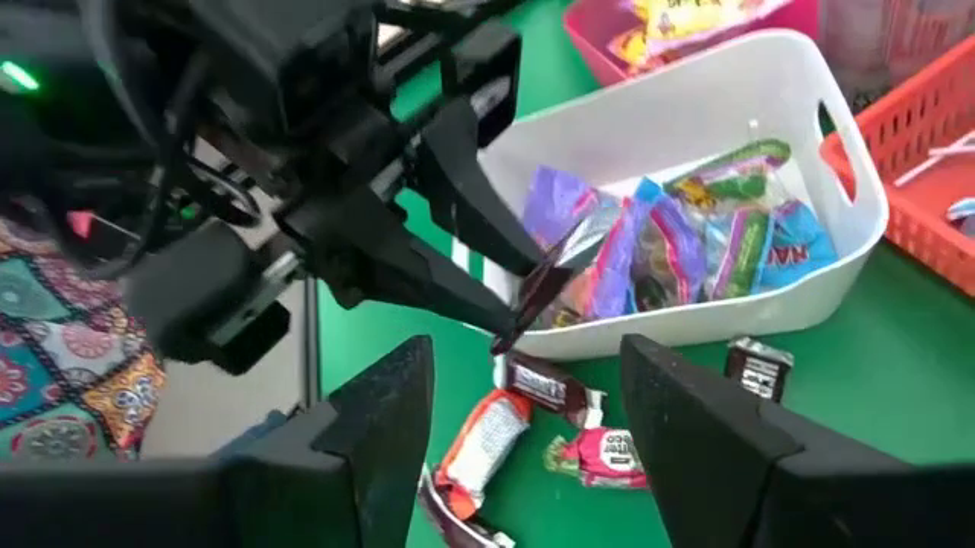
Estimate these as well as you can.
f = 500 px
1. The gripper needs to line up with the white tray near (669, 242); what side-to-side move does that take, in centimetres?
8.8 cm right.
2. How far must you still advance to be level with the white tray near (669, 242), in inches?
Around 6.0 in.
